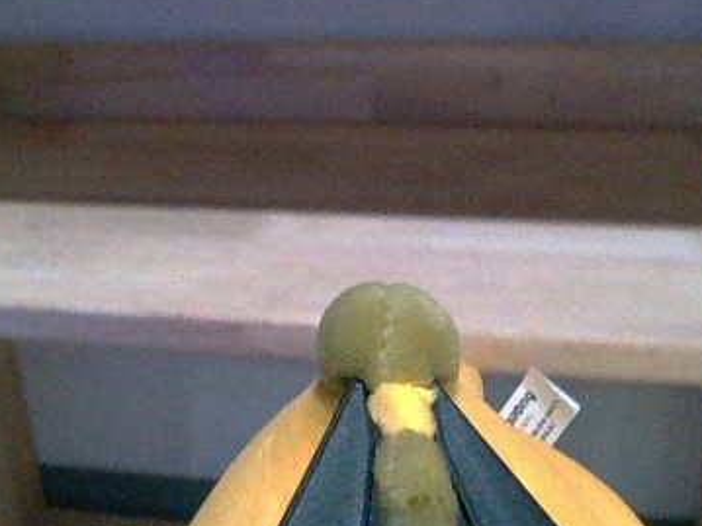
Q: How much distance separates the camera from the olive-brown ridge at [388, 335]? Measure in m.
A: That's 0.101 meters.
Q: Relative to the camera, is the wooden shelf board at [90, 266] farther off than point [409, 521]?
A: yes
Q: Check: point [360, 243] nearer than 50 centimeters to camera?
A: yes
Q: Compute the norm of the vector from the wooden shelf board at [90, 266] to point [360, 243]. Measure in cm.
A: About 12.5 centimeters apart.
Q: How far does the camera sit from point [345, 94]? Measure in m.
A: The camera is 0.550 meters from point [345, 94].
